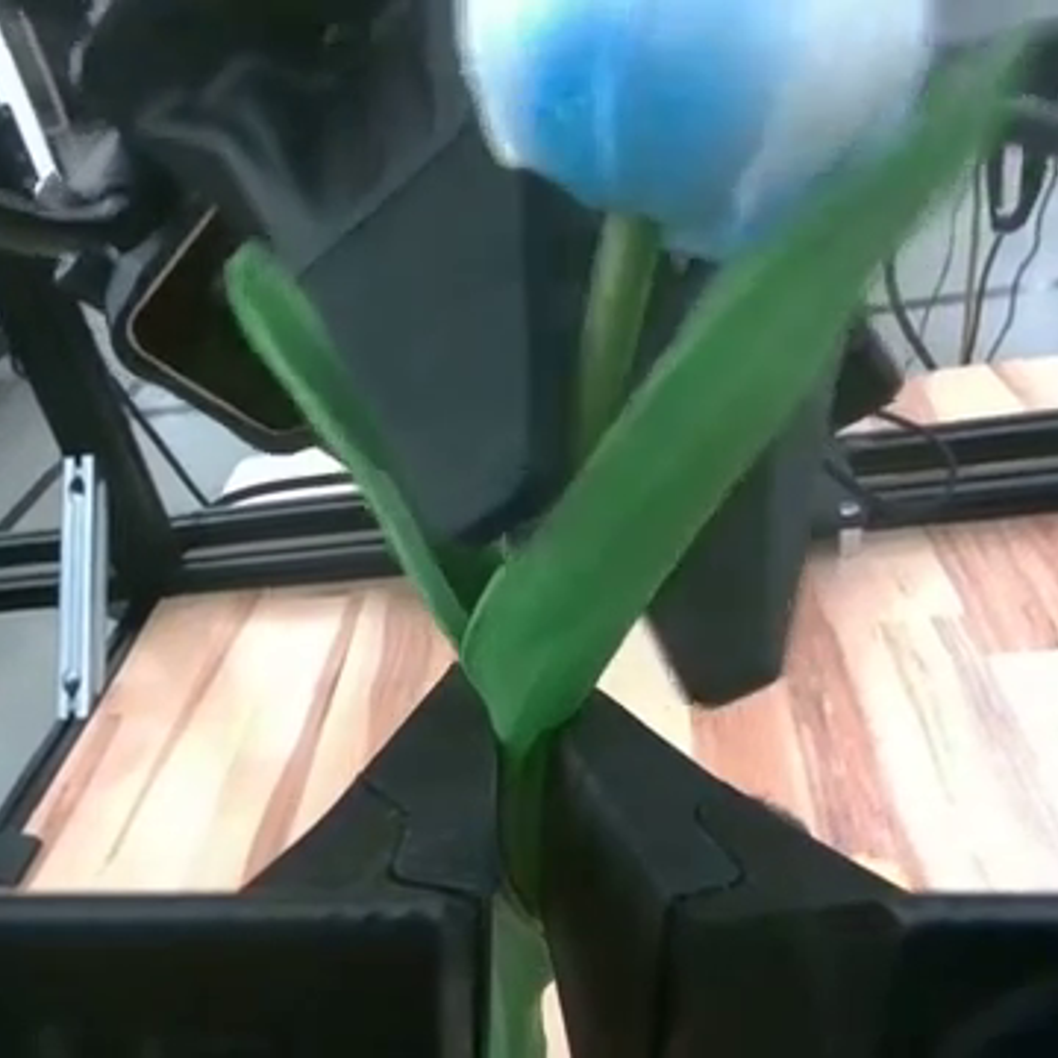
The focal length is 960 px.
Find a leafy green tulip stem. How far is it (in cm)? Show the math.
Position in the image: (630, 236)
Edges: (587, 455), (634, 219)
Size in pixels = √((634 − 587)² + (455 − 219)²) = 241 px
Actual size ≈ 2.1 cm
Depth = focal length × actual size / size in pixels = 960 × 2.1 / 241 = 8.4 cm
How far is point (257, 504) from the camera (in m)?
0.655
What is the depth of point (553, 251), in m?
0.090
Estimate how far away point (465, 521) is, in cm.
9.0
